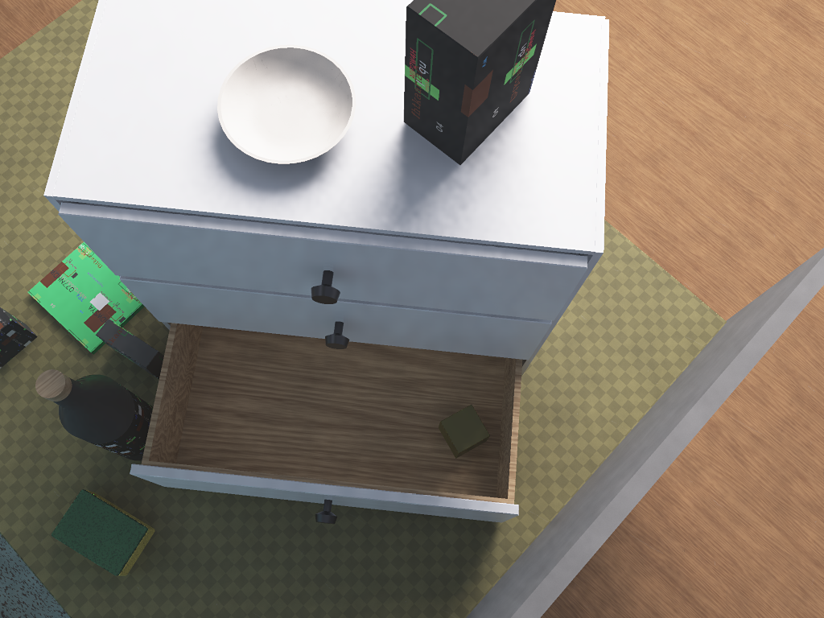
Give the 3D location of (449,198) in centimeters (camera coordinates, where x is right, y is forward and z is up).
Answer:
(3.2, 66.9, 9.5)

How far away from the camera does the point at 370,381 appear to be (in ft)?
3.599

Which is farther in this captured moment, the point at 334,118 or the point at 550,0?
the point at 334,118

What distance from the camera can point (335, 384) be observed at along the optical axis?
1.095 m

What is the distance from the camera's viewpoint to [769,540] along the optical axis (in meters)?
1.678

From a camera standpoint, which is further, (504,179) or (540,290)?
(540,290)

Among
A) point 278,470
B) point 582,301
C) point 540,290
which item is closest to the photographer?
point 540,290

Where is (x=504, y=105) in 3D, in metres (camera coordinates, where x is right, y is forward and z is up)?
(0.080, 0.665, 0.175)

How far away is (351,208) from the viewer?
2.179 ft

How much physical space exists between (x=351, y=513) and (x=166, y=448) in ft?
0.846

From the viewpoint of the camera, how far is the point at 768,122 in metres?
2.013

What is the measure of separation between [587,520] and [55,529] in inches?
26.45

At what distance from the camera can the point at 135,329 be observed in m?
1.124

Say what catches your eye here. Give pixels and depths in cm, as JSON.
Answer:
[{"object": "box", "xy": [131, 348], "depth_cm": 104.0}]

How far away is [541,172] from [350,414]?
522 mm

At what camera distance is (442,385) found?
1.097 meters

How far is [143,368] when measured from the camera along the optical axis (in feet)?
3.598

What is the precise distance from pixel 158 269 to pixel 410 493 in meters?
0.382
